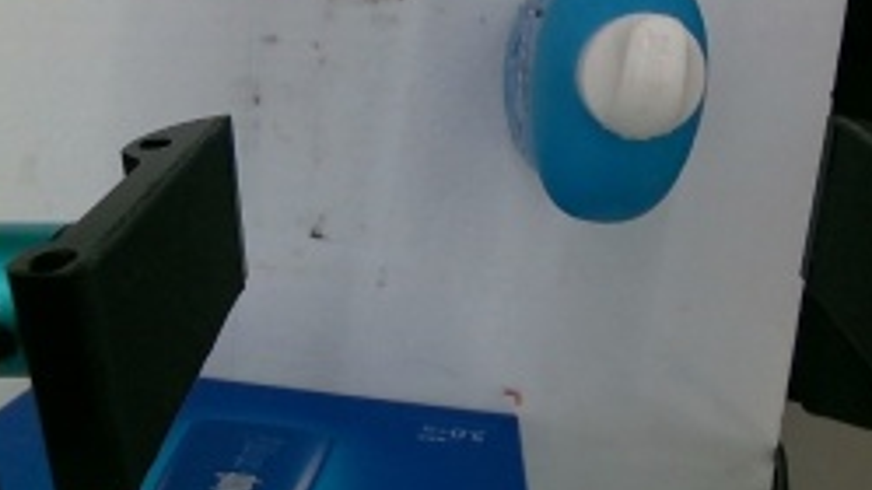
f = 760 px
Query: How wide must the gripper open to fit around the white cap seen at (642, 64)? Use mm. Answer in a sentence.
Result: The span of the white cap seen at (642, 64) from edge to edge is 31 mm.
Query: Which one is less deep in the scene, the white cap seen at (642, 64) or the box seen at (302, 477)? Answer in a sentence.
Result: Comparing how far the white cap seen at (642, 64) and the box seen at (302, 477) are from the camera, the nearer is the white cap.
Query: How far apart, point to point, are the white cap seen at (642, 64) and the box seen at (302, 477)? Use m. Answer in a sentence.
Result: Measured in 3D, the distance from the white cap seen at (642, 64) to the box seen at (302, 477) is 0.238 m.
